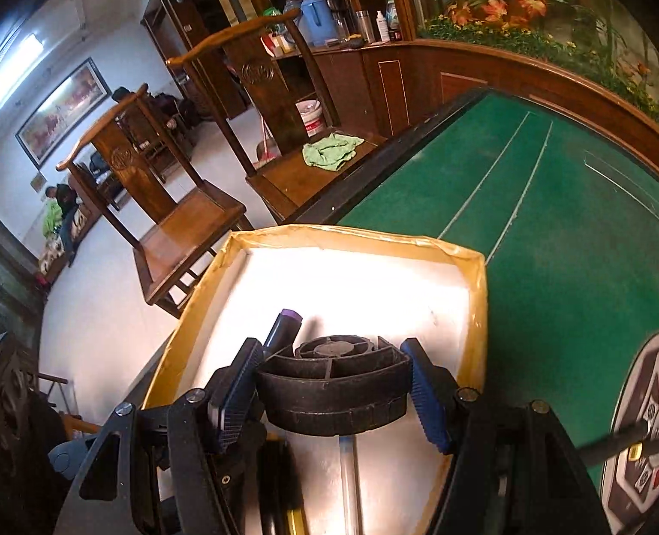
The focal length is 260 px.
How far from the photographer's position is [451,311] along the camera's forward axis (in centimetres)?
15.5

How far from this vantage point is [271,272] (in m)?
0.202

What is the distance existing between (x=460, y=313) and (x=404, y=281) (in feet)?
0.143

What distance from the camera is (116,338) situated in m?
1.327

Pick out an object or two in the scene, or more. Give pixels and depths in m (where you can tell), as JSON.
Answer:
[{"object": "tray", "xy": [355, 238], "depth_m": 0.157}, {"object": "green felt table", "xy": [547, 242], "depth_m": 0.165}, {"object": "black stick", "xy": [624, 443]}]

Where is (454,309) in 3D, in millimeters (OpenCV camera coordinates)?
(81, 27, 155)

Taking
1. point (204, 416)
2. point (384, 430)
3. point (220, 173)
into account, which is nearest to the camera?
point (204, 416)

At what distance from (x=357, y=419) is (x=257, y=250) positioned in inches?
6.17

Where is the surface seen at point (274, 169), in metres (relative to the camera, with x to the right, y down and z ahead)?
(-0.186, -0.333, 0.833)

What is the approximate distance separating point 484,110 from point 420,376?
1.339 feet

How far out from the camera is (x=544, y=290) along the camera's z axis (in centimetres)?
14.7

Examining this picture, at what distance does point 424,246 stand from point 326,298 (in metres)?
0.076

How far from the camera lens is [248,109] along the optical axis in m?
2.994

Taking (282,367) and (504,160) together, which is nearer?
(282,367)

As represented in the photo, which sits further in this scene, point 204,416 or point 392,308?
point 392,308

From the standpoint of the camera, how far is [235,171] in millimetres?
1973

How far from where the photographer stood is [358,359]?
0.329ft

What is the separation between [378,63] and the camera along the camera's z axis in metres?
0.956
